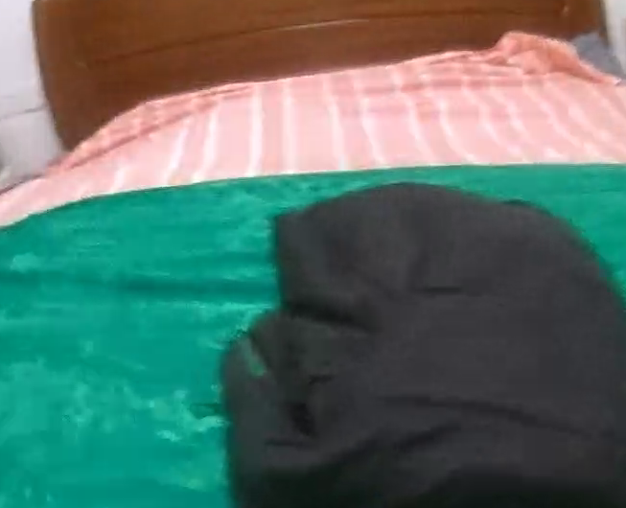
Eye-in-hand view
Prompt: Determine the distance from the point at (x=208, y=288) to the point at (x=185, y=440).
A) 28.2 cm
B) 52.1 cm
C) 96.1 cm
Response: A

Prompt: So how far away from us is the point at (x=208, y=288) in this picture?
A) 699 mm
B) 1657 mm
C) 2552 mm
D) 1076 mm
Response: A

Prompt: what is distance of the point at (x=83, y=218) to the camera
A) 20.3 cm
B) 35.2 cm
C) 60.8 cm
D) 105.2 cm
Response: D

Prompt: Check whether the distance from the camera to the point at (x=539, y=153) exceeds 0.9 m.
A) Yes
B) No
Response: A

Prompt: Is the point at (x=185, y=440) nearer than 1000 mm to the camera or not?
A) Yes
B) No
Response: A

